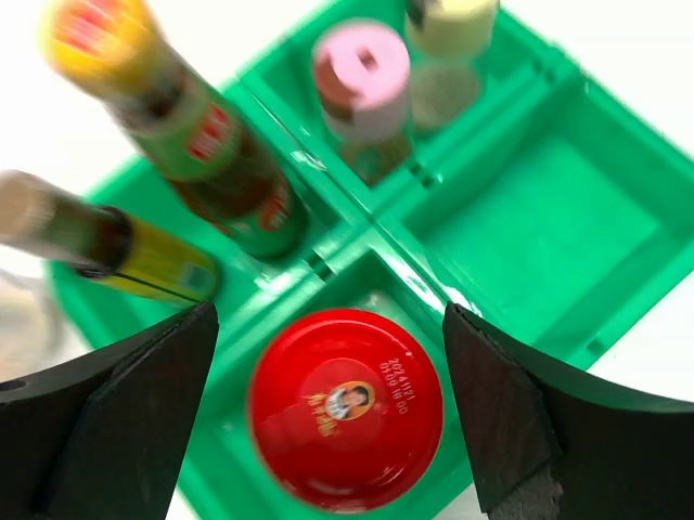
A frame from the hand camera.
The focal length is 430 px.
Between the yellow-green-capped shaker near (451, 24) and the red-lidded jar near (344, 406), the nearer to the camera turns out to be the red-lidded jar.
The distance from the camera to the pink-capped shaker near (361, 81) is eight inches.
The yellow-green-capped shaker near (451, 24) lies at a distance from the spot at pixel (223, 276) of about eight inches.
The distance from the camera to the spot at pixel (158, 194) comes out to ten inches.
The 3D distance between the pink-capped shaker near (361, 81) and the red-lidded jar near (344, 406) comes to six inches.
